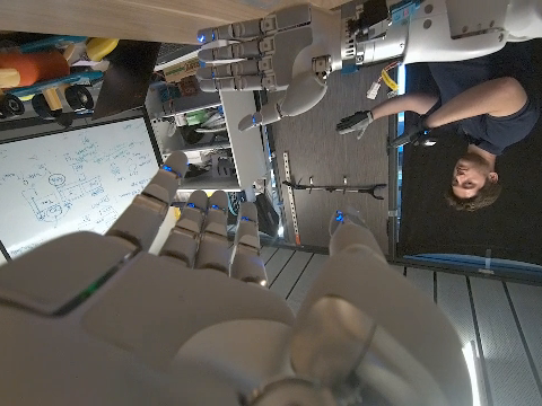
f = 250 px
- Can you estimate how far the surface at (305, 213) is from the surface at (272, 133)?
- roughly 69.3 cm
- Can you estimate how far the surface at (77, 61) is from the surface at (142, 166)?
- roughly 133.1 cm
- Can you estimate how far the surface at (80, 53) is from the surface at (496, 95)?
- roughly 137.5 cm
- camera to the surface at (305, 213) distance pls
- roughly 220.5 cm
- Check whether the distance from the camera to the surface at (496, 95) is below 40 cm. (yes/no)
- no
